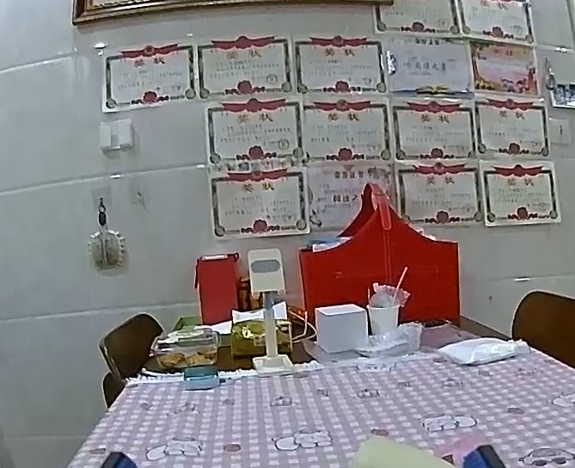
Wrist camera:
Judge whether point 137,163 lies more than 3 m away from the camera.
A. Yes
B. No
B
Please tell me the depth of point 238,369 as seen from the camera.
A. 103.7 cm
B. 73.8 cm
A
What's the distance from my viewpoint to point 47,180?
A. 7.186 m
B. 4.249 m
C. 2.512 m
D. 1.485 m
D
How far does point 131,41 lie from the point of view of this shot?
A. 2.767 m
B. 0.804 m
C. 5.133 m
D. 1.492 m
D
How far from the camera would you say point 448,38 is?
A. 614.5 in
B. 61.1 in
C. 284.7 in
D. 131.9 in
B
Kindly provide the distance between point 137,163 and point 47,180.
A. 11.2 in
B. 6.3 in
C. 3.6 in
A
